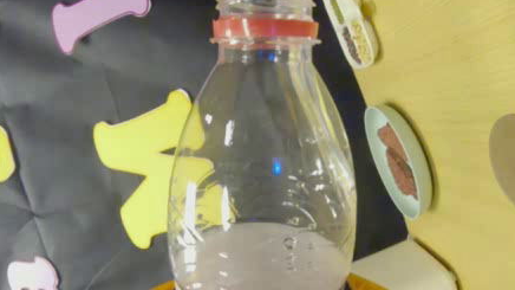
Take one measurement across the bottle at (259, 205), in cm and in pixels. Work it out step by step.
Real span ≈ 5.3 cm
Edge pixels: (170, 201), (355, 210)
Span in pixels = √((355 − 170)² + (210 − 201)²) = 185 px
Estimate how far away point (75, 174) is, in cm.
93.1
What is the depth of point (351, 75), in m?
0.77
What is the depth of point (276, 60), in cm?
10.1
